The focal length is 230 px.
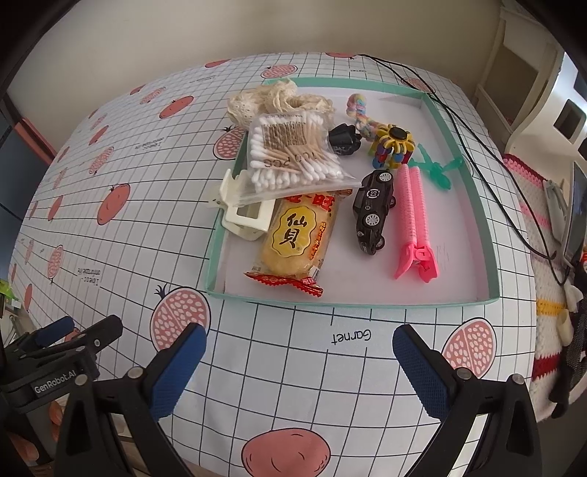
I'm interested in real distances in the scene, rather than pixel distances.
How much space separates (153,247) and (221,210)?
9.5 cm

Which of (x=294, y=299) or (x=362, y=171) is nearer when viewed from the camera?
(x=294, y=299)

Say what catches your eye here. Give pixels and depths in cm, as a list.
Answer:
- pink clip (415, 216): 16.8 cm
- tray (485, 235): 15.5 cm

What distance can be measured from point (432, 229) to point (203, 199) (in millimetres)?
223

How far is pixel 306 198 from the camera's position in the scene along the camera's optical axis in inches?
6.67

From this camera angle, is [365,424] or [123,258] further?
[123,258]

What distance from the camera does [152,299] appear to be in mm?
178

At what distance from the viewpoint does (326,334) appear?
0.528 ft

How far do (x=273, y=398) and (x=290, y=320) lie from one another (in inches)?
2.52

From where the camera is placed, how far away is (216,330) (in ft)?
0.547

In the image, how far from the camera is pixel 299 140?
0.501ft

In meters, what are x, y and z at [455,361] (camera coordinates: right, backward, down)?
(0.137, -0.143, 0.090)

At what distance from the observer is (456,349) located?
146 mm

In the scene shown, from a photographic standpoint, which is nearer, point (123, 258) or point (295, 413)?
point (295, 413)

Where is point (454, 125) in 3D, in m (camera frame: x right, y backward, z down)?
(0.224, -0.219, -0.186)

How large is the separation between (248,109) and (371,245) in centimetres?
16.9

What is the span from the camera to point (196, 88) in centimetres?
31.3

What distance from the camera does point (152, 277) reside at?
0.185 m
